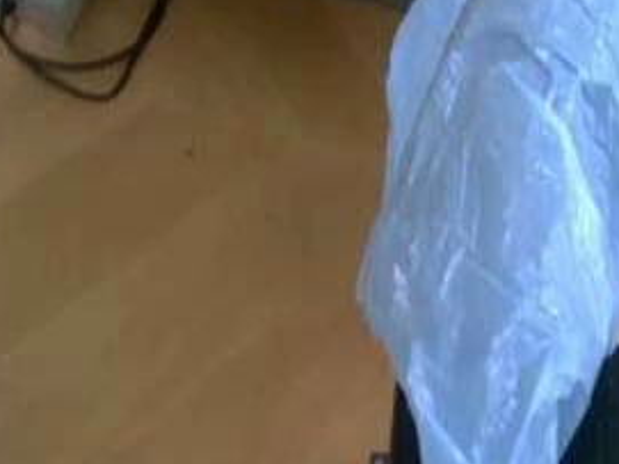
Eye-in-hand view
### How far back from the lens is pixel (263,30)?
1095 mm

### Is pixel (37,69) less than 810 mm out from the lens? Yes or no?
no

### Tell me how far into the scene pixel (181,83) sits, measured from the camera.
1053 mm

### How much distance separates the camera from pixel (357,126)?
1055 mm

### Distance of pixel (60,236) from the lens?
963 mm

